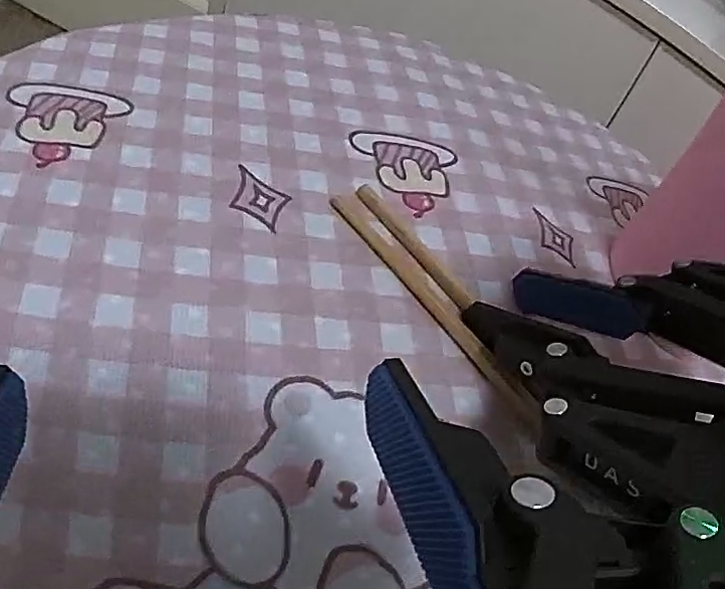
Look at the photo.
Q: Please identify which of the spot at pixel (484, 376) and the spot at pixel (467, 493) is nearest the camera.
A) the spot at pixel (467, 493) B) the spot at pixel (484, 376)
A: A) the spot at pixel (467, 493)
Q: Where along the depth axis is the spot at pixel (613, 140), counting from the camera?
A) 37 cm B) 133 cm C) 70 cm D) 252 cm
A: A) 37 cm
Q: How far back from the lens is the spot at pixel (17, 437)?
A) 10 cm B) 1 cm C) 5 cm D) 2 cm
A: A) 10 cm
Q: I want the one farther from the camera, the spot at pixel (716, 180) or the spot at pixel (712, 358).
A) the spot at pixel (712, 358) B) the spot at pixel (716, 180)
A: B) the spot at pixel (716, 180)
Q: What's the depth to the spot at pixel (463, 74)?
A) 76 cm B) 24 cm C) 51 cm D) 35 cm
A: D) 35 cm
